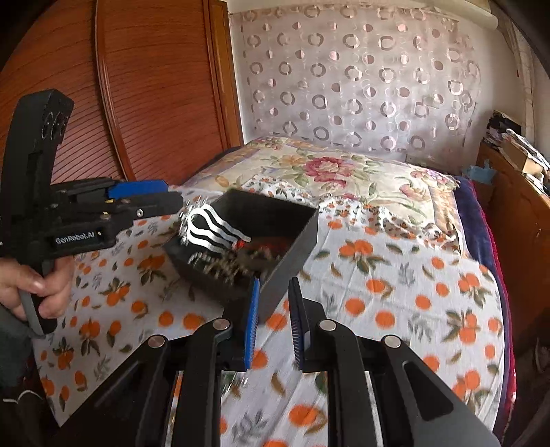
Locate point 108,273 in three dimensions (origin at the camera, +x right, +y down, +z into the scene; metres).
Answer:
(-0.259, 0.065, 0.253)

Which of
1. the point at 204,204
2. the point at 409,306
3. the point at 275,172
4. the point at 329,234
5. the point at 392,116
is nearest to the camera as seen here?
the point at 409,306

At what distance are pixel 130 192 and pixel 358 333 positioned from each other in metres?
0.251

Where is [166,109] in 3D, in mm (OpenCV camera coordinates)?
(-537, -615, 832)

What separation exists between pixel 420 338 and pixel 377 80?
1954mm

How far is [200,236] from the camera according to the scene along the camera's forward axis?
0.234 metres

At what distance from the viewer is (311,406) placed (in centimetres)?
12.5

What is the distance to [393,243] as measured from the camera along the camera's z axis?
25.1cm

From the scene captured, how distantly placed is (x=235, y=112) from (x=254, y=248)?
7.154ft

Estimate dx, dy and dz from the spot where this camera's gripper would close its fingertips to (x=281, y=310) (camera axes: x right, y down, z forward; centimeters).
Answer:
(0.7, 4.2, 7.2)

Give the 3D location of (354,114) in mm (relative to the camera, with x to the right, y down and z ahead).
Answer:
(730, -1063, 1609)

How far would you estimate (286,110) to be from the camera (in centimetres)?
186.8

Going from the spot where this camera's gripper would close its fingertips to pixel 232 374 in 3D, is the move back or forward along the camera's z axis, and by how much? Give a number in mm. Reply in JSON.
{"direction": "forward", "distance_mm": 24}

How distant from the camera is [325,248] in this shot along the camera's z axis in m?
0.260

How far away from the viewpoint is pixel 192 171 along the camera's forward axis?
1.132m

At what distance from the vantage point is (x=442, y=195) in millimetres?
797

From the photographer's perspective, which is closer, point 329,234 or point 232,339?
point 232,339

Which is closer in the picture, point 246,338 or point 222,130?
point 246,338

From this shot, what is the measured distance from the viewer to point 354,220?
27.74 inches

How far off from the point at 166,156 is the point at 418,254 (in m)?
1.099

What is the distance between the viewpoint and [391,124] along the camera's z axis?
150.0 centimetres

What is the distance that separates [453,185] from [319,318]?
128.3cm

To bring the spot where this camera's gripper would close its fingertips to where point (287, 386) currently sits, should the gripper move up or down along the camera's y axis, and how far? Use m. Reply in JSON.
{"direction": "down", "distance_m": 0.092}

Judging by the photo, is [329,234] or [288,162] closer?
[329,234]

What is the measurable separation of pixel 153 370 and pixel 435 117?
210.8 centimetres

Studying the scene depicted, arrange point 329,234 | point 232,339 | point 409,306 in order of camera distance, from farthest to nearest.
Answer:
1. point 329,234
2. point 409,306
3. point 232,339

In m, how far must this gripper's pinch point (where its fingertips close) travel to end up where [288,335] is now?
0.079
